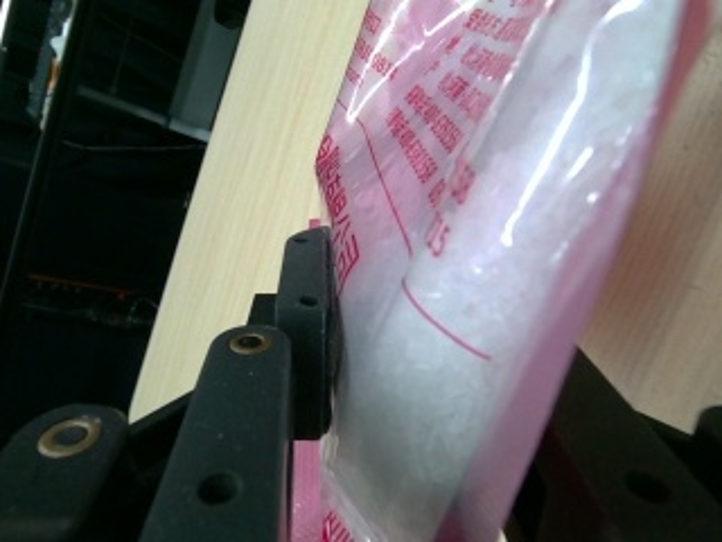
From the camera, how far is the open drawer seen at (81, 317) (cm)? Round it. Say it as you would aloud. no open drawer in this image
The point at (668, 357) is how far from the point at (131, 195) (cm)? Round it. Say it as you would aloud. one hundred seventy-five centimetres
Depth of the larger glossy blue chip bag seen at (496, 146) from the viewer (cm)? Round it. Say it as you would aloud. not in the image
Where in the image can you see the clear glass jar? not in this picture
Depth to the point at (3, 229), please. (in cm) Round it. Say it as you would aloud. one hundred fifty-three centimetres
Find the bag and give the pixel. (486, 224)
